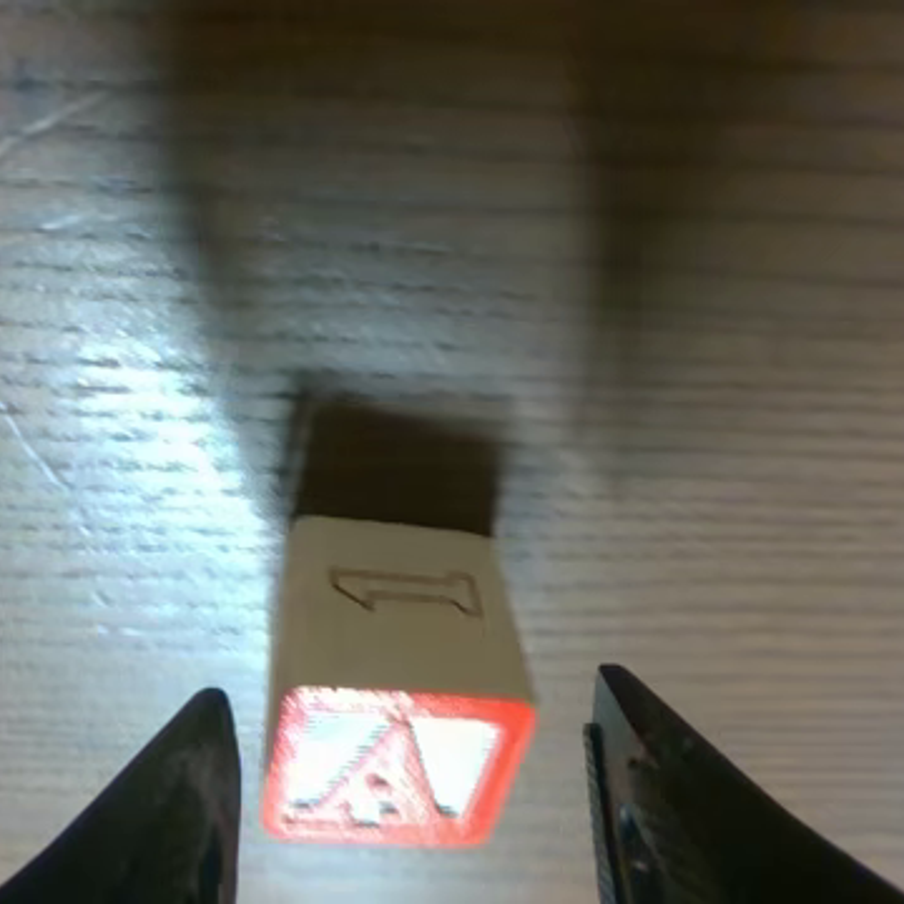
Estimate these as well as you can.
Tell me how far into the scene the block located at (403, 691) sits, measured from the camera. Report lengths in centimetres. 9.1 centimetres.
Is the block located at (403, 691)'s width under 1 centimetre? No.
